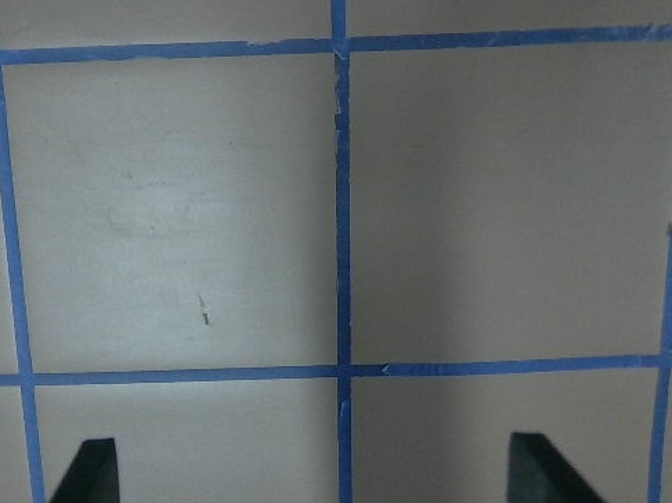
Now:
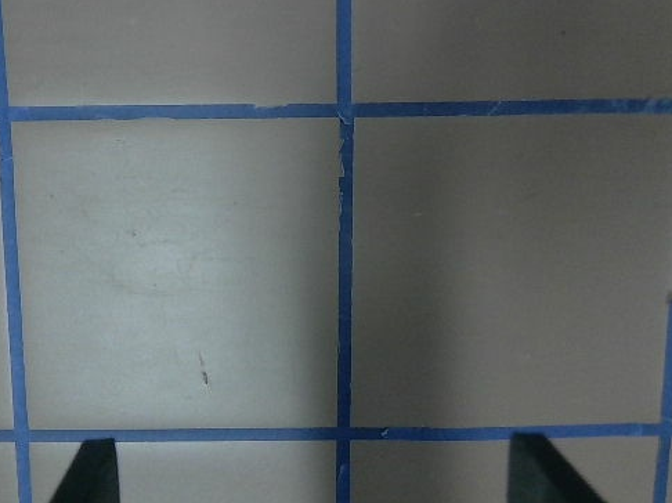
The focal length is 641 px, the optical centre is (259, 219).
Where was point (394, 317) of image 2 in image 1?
[393, 254]
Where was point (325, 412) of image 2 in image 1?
[326, 351]
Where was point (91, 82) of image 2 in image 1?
[82, 22]
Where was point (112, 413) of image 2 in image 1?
[115, 356]
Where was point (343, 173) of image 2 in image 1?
[340, 110]
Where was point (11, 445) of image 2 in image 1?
[16, 389]
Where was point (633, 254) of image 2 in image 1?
[634, 186]
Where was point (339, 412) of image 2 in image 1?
[339, 350]
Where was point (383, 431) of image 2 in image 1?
[383, 368]
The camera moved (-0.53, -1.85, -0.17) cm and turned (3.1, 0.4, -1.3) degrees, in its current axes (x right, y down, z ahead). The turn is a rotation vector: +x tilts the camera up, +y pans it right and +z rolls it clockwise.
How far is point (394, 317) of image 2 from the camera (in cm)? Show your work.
In image 1: (393, 254)
Lens distortion: small
With the camera's turn undone = (393, 254) rotated by (-3.1, -0.4, 1.3) degrees = (388, 292)
Disparity in y = 292 - 317 = -25 px
Pixels from centre = 292 - 219 = 73 px
Depth = (focal length × move down - pixels from centre × move ahead) / disparity = (641 × (-1.85) - 73 × (-0.17)) / (-25) = (-1185.85 - (-12.41)) / (-25) = -1173.44 / (-25) = 46.9 cm
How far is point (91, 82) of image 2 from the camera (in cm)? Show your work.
In image 1: (82, 22)
Lens distortion: small
With the camera's turn undone = (82, 22) rotated by (-3.1, -0.4, 1.3) degrees = (84, 55)
Disparity in y = 55 - 82 = -27 px
Pixels from centre = 55 - 219 = -164 px
Depth = (focal length × move down - pixels from centre × move ahead) / disparity = (641 × (-1.85) - (-164) × (-0.17)) / (-27) = (-1185.85 - 27.88) / (-27) = -1213.73 / (-27) = 45.0 cm
